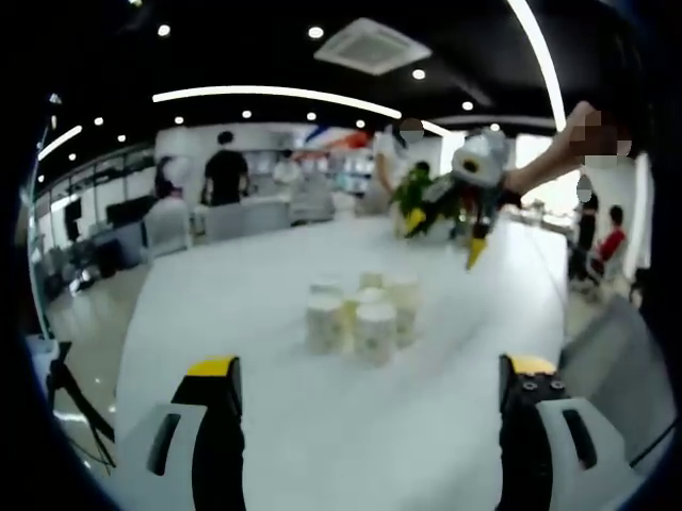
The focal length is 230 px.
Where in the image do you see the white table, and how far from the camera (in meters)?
[246, 319], 0.402 meters

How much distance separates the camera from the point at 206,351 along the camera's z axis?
299 millimetres

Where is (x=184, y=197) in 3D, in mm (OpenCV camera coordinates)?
(-2310, -827, 2157)

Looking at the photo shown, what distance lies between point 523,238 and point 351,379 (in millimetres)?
1301

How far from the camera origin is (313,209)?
2.611 m

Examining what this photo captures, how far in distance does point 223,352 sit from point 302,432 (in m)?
0.202

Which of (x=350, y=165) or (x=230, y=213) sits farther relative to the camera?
(x=350, y=165)

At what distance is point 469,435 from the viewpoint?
0.186 metres

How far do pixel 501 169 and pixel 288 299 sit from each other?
1.574 ft

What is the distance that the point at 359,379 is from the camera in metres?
0.287

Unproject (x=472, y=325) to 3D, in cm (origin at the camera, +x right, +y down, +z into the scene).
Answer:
(21.4, 12.6, 40.0)

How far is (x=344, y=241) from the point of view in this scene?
93.8 cm

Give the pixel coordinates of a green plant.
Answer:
[418,187]

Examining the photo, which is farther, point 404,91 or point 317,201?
point 404,91

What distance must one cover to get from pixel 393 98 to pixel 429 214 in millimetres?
4522

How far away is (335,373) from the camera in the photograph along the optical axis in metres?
0.298

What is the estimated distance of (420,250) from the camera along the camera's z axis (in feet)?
2.727

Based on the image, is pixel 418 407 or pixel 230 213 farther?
pixel 230 213

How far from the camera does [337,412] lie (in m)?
0.233
